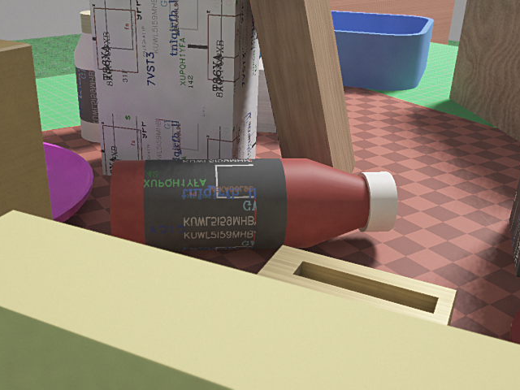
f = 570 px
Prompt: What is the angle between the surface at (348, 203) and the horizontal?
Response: 68°

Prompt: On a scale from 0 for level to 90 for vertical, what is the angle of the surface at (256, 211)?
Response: 74°

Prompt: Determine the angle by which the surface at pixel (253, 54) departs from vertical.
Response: 0°

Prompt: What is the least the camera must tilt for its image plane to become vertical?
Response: 24°

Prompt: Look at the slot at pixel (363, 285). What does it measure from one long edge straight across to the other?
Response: 1.2 cm

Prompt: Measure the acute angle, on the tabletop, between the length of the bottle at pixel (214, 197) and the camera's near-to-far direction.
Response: 82°

